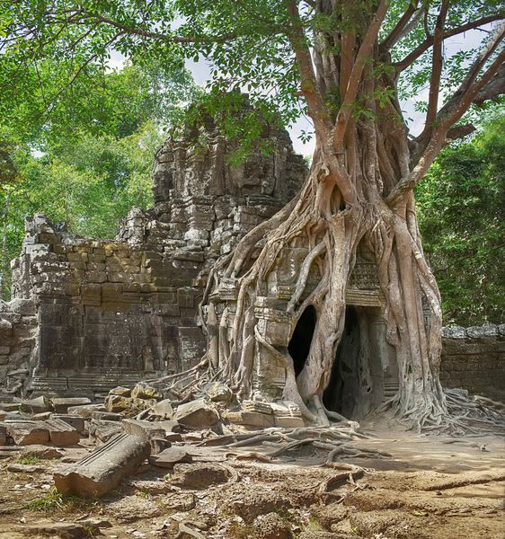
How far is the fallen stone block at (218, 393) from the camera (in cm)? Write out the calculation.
Endpoints: (205, 393), (233, 393)
Physical size ≈ 36.7 cm
Apparent size = 233 - 205 = 28 px
Focal length ≈ 640 px
Distance = focal length · physical size / apparent size = 640 · 36.7 / 28 = 838.9 cm
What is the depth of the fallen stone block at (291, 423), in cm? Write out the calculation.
Endpoints: (275, 422), (304, 422)
Physical size ≈ 35.4 cm
Apparent size = 304 - 275 = 29 px
Distance = focal length · physical size / apparent size = 640 · 35.4 / 29 = 781.2 cm
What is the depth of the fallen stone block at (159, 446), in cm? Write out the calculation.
Endpoints: (150, 445), (171, 445)
Physical size ≈ 19.4 cm
Apparent size = 171 - 150 = 21 px
Distance = focal length · physical size / apparent size = 640 · 19.4 / 21 = 591.2 cm
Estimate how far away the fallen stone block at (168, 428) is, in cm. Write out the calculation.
Endpoints: (155, 430), (180, 430)
Physical size ≈ 28.8 cm
Apparent size = 180 - 155 = 25 px
Distance = focal length · physical size / apparent size = 640 · 28.8 / 25 = 737.3 cm
